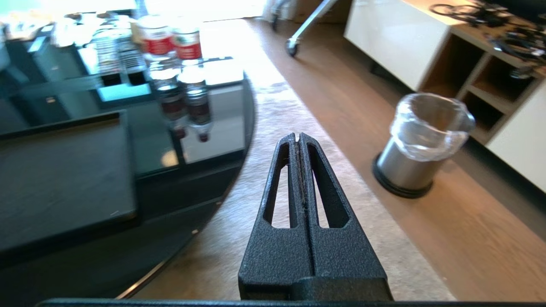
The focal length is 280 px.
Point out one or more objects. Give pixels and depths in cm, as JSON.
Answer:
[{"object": "counter", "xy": [204, 171], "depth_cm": 47.2}, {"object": "tray", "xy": [59, 179], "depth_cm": 44.2}, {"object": "trash bin", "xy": [422, 140], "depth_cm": 81.8}]

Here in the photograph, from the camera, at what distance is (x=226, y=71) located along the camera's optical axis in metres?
0.681

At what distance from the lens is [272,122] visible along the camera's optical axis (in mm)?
1245

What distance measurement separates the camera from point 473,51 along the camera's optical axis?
3.912 feet

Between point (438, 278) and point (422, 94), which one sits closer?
point (438, 278)

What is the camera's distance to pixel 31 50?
706mm

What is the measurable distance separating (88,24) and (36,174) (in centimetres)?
59.6

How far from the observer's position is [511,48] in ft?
2.969

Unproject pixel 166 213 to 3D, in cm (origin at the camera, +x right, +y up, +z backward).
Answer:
(-16.0, -8.0, -41.6)

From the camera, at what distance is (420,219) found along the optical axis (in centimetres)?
95.4

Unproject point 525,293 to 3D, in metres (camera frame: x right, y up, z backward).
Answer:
(0.737, -0.388, -0.809)

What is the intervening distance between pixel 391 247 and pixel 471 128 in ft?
1.403

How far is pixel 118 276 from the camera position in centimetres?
35.4

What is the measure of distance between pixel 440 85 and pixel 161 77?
4.065 ft

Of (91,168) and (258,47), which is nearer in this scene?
(91,168)

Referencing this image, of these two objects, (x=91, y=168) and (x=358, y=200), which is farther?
(x=358, y=200)

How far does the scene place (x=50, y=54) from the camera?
0.700 metres

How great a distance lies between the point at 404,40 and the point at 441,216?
2.701 feet
